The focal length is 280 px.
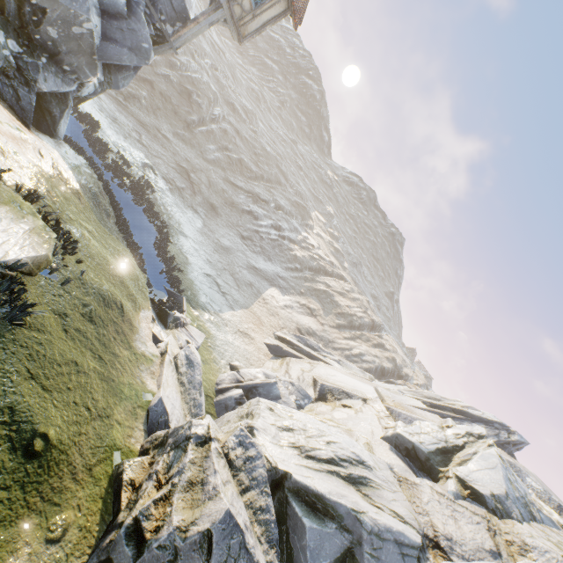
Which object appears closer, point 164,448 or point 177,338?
point 164,448

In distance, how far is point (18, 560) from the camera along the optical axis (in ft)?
11.9

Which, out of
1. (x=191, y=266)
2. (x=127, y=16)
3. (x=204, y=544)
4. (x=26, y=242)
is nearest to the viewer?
(x=204, y=544)

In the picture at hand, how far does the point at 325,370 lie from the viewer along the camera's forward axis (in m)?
19.1

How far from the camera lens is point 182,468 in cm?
537

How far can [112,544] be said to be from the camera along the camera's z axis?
4.46 metres

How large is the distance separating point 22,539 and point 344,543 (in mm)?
6188

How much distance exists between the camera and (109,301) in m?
7.80

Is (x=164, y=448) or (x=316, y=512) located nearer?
(x=164, y=448)

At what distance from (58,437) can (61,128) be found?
1319 centimetres

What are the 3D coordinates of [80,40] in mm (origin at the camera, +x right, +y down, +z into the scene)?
(-6209, -7432, 8695)

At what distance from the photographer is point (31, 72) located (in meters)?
8.48

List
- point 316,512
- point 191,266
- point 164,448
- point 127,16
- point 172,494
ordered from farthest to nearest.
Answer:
point 191,266 → point 127,16 → point 316,512 → point 164,448 → point 172,494

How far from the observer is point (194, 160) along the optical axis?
2956 cm

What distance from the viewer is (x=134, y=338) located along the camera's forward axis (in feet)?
28.1

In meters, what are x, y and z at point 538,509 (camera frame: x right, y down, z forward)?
(10.72, 9.51, 11.73)

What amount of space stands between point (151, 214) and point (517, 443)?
26593 mm

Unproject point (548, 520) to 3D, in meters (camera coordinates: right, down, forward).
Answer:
(10.68, 9.56, 11.27)

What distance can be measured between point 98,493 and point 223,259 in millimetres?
20154

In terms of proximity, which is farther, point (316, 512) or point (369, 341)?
point (369, 341)

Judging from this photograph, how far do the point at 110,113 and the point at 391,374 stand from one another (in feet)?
122

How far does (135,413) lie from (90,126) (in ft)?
60.5

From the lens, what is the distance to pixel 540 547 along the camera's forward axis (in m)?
8.40
